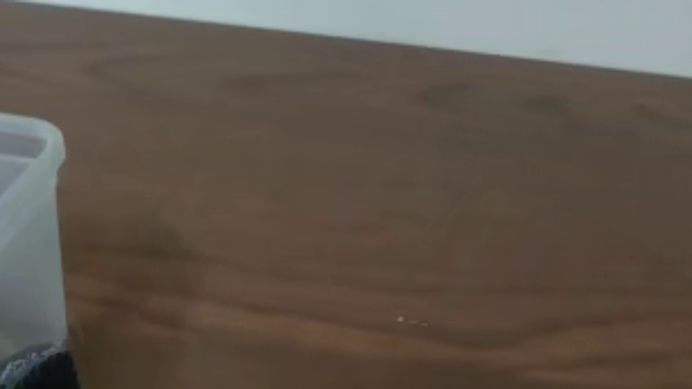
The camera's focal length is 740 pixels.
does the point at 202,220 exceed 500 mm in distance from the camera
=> nope
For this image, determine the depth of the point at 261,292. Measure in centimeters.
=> Somewhere near 36.2 cm.
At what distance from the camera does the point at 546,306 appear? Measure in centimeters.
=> Its depth is about 36.1 cm.
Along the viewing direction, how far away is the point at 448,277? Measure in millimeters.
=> The camera is 376 mm from the point at 448,277.
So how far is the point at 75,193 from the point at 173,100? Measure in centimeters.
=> 11.4 cm
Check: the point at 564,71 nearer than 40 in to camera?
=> yep
